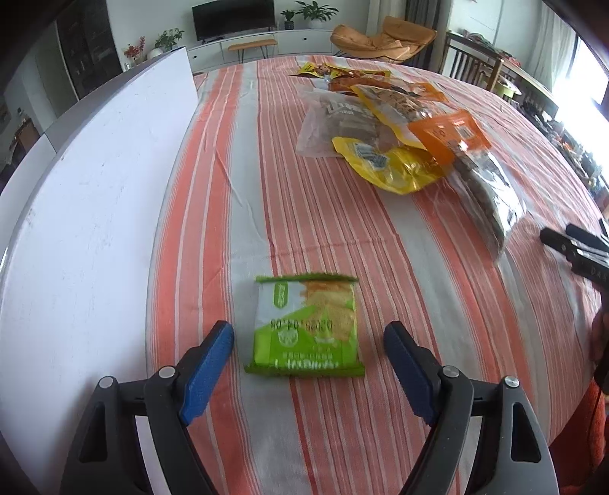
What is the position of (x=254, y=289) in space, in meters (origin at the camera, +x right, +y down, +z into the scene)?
(-0.030, 0.017, 0.126)

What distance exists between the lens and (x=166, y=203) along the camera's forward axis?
0.158m

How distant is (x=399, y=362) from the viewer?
0.293 feet

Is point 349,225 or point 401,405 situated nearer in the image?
point 401,405

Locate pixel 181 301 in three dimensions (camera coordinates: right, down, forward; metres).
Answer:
(-0.074, 0.024, 0.120)

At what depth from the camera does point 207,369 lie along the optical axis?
0.257 ft

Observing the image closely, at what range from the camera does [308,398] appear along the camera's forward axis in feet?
0.317

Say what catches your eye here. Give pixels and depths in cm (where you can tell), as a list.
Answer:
- yellow bag (388, 168): 14.3 cm
- striped tablecloth (267, 198): 15.9 cm
- white panel (88, 190)
- clear bag (335, 122)
- small green snack packet (306, 328): 11.1 cm

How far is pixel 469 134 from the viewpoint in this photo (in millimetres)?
148

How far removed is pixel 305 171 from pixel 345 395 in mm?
154

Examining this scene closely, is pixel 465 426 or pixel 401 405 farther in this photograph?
pixel 401 405

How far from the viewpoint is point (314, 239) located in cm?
14.3

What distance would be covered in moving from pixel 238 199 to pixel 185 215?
0.042 metres

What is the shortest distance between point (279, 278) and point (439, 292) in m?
0.095

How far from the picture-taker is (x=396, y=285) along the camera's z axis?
0.419 feet

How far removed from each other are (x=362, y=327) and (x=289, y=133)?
0.184 m

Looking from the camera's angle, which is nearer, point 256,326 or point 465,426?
point 465,426

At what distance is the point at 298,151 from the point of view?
0.186 m
